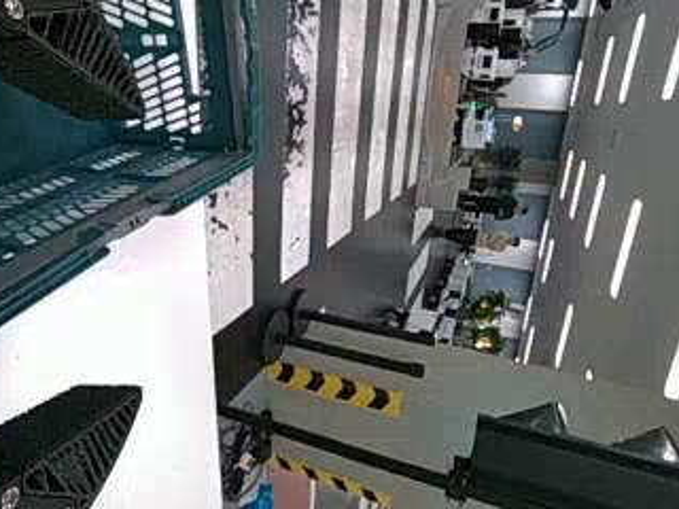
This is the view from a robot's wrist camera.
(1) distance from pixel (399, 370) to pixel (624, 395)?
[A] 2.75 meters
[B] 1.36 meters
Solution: B
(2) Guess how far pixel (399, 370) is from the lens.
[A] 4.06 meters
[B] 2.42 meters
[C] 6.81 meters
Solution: B
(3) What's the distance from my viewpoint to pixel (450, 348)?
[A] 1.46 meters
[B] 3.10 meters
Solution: B
